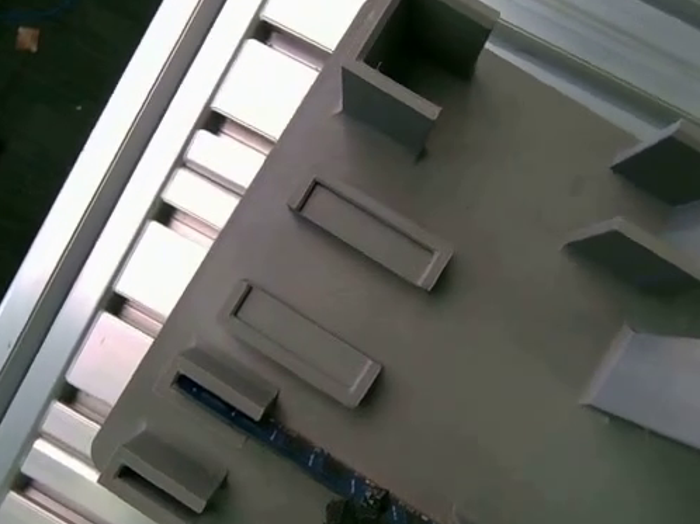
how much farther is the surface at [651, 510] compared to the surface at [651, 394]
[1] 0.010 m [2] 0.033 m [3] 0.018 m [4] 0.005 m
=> 2
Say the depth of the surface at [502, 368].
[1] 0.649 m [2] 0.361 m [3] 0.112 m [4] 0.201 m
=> 4
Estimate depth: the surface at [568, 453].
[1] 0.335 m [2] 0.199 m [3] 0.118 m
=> 2
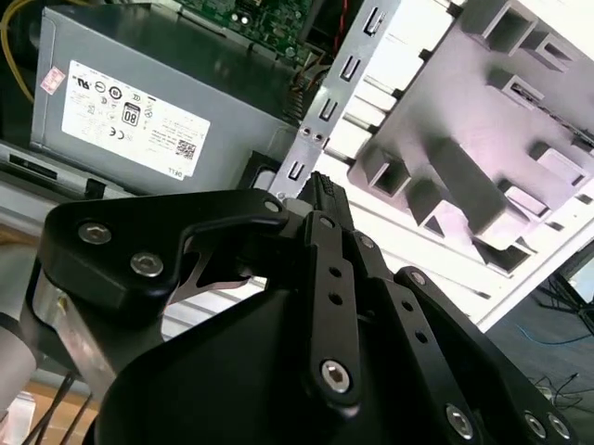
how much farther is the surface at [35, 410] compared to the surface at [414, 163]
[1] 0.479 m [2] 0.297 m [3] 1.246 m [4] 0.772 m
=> 1
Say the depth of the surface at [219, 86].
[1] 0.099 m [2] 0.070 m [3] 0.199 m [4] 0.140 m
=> 3
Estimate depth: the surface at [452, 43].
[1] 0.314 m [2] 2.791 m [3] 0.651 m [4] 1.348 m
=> 1
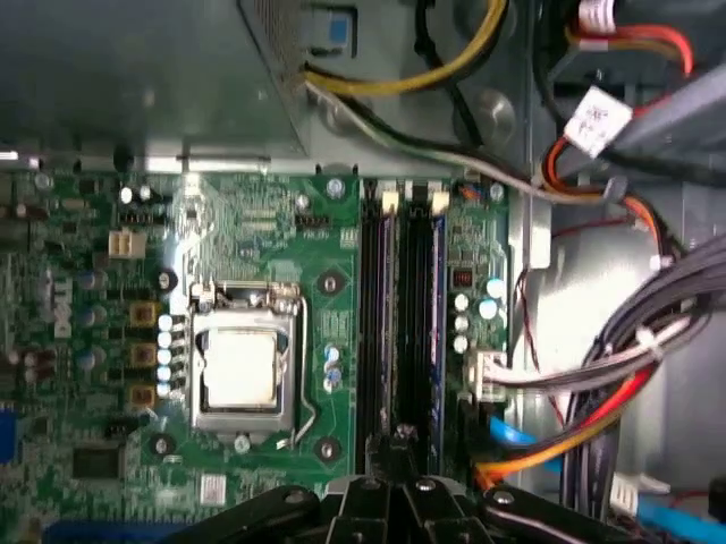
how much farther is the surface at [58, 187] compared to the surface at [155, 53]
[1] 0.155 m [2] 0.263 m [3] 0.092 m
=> 3
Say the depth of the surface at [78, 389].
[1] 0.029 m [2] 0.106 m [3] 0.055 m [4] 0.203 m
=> 4
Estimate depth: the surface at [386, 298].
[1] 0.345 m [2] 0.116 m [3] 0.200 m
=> 3
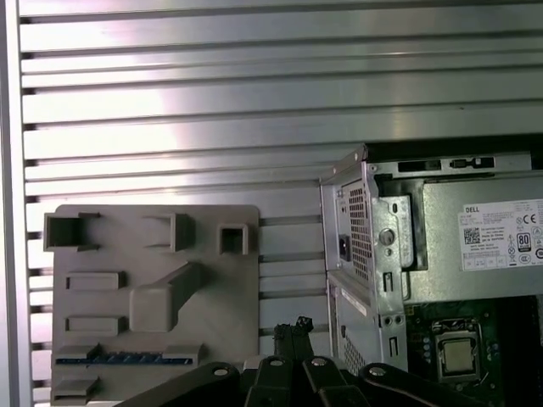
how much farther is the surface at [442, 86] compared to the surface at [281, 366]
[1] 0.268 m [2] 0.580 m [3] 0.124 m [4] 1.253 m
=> 1
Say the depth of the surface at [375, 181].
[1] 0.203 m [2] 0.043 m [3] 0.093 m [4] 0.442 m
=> 1
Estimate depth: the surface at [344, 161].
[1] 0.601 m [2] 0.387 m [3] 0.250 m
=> 3
